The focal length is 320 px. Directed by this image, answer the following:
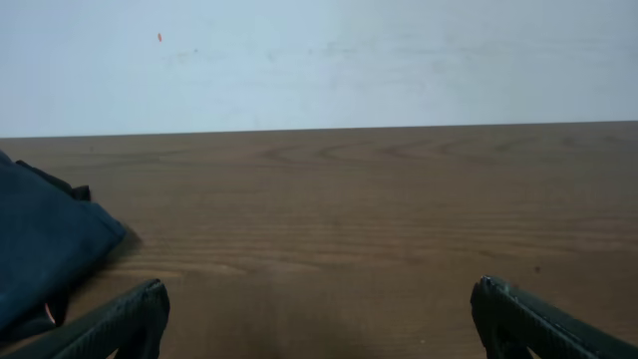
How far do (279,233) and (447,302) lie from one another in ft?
0.602

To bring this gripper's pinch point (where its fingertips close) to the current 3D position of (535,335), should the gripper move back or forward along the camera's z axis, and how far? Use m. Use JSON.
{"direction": "back", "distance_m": 0.027}

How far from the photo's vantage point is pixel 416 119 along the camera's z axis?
2.010 ft

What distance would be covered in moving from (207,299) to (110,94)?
0.452 meters

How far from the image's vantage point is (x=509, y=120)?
0.627 m

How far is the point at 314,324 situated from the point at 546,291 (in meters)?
0.217

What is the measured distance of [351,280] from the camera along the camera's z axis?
0.308 m

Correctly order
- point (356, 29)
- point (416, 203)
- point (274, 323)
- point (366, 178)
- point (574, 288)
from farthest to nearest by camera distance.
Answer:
1. point (356, 29)
2. point (366, 178)
3. point (416, 203)
4. point (574, 288)
5. point (274, 323)

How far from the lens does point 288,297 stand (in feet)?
0.957

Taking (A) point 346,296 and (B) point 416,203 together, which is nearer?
(A) point 346,296

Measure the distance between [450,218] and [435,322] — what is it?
0.150 metres

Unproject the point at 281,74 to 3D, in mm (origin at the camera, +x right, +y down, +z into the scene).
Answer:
(-68, -180, 553)

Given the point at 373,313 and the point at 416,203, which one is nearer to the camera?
the point at 373,313

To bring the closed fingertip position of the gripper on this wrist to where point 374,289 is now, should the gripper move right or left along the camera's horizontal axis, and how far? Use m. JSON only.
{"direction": "right", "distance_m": 0.050}

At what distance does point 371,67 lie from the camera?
557 millimetres

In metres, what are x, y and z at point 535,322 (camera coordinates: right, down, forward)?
(0.046, 0.031, 0.069)

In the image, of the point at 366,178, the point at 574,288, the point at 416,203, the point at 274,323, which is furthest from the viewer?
the point at 366,178

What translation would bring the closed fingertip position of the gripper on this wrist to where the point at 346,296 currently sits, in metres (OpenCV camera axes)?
(0.024, 0.072, 0.197)

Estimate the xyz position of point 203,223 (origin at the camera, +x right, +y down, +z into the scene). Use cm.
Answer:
(-13.8, 5.2, 37.9)

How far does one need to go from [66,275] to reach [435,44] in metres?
0.581

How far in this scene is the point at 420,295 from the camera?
0.964ft

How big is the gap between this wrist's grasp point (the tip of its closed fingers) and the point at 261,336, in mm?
195

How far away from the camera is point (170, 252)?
339 mm

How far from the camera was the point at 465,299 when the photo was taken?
0.290 m

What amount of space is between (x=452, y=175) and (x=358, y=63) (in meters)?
0.244

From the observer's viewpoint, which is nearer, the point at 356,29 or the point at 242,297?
the point at 242,297

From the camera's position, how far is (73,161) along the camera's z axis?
1.677ft
